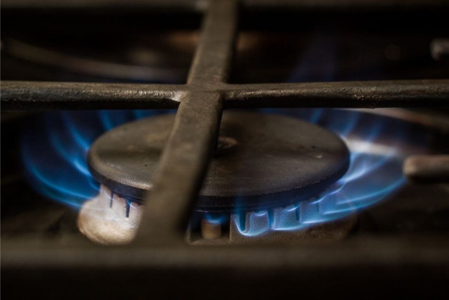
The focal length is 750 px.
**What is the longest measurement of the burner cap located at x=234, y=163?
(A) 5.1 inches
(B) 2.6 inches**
(B)

